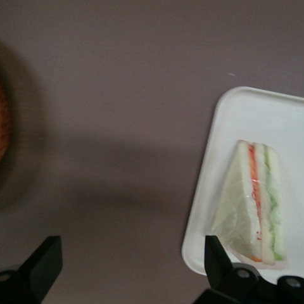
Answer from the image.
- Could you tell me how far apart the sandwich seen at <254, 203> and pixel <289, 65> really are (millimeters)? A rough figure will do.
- roughly 182mm
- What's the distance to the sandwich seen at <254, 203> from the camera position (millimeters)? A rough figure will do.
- roughly 320mm
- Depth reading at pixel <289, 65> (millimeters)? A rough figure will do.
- roughly 303mm
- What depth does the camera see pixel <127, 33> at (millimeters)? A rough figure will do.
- roughly 339mm
